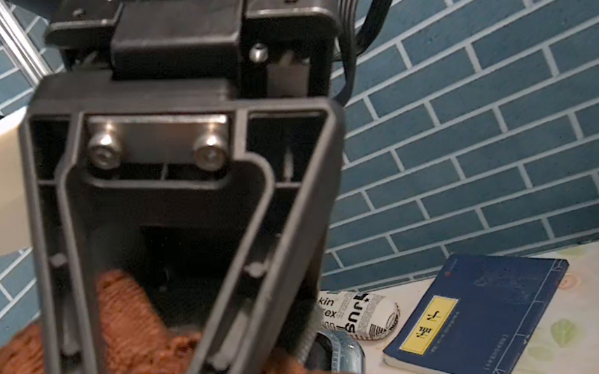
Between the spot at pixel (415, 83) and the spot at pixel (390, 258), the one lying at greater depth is the spot at pixel (390, 258).
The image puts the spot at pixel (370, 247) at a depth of 81.2cm.
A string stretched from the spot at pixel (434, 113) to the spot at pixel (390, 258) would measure 23.1cm.
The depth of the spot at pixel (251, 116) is 8.1cm.
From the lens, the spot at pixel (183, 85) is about 8.7cm away.
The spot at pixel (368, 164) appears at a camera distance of 75.2cm.
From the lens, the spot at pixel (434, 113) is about 69.9cm away.
